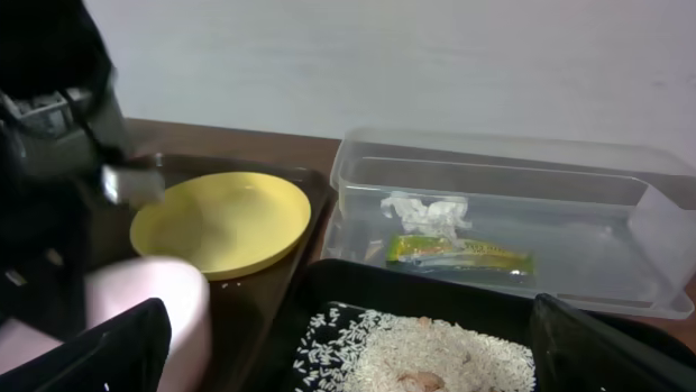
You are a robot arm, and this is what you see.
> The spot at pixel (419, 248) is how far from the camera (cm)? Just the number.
34.7
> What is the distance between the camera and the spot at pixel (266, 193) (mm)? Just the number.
449
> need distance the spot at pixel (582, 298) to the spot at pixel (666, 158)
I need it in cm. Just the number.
35.1
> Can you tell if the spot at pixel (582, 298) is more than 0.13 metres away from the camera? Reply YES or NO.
YES
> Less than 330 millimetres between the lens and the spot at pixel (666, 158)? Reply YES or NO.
NO
